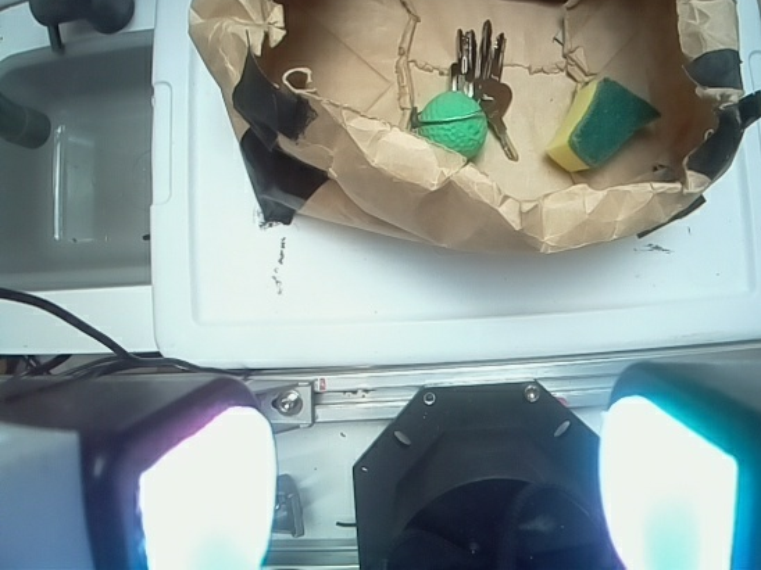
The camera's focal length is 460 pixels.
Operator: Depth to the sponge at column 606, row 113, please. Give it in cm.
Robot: 26.0 centimetres
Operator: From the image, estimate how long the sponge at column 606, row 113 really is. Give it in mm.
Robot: 58 millimetres
